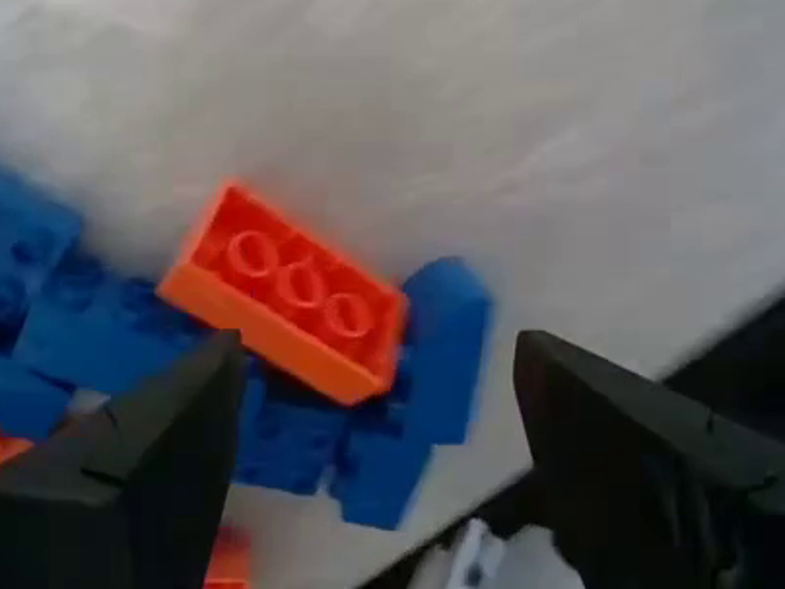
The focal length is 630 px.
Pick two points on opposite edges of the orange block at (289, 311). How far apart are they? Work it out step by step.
Physical size ≈ 3.7 cm
Opposite edges: (262, 356), (329, 247)
Size in the image = √((329 - 262)² + (356 - 247)²) = 128 px
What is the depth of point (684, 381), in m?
0.22
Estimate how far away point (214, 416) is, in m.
0.09
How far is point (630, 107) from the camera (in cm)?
18.3
